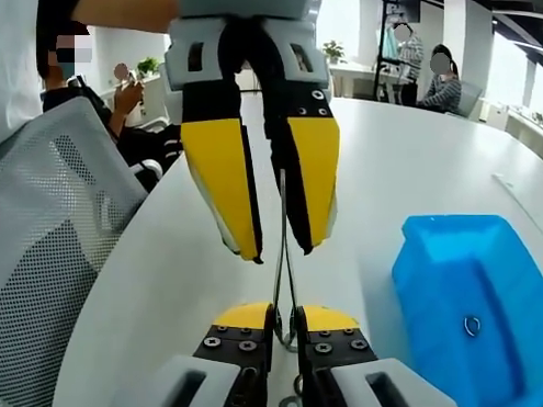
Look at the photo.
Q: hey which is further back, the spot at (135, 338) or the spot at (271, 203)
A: the spot at (271, 203)
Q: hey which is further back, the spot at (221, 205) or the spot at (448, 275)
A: the spot at (448, 275)
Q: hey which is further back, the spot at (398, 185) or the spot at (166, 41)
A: the spot at (166, 41)
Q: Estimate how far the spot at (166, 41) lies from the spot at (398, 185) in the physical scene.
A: about 505.2 cm
